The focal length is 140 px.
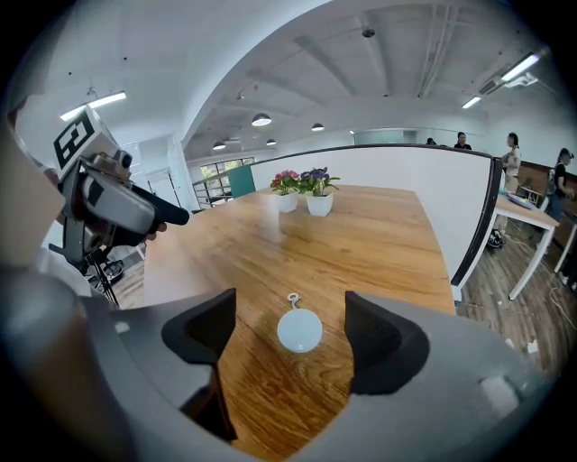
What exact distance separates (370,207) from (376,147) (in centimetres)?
42.4

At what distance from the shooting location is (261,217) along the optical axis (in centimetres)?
49.0

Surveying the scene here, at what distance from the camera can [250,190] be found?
1465 millimetres

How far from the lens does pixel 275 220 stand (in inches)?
17.29

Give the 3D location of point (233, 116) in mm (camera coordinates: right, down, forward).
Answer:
(-1978, -3971, 3961)

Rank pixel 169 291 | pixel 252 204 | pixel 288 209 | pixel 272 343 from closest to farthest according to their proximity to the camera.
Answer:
pixel 272 343 → pixel 169 291 → pixel 288 209 → pixel 252 204

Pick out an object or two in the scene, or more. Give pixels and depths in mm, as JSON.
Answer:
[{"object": "small round white tape measure", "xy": [299, 330], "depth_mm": 130}]

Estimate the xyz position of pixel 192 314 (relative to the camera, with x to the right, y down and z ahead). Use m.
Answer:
(-0.043, 0.040, 0.048)

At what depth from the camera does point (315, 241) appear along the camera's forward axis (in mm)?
303

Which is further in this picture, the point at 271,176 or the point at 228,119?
the point at 228,119

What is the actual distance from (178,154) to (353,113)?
587.2cm

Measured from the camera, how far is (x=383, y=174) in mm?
627

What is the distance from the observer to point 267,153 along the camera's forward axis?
608.7 centimetres

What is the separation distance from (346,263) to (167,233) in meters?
0.688

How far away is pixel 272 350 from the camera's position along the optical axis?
0.119m

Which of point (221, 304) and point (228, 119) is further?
point (228, 119)

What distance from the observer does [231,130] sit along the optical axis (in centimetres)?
486.8

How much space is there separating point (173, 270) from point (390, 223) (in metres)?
0.567
